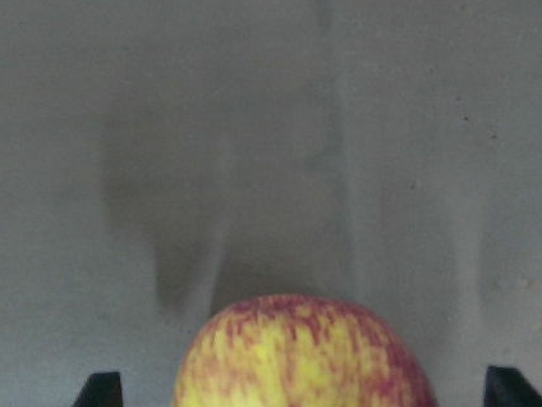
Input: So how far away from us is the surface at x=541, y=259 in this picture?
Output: 0.180 m
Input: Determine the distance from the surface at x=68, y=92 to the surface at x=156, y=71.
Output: 0.025 m
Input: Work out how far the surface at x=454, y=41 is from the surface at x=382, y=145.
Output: 0.035 m
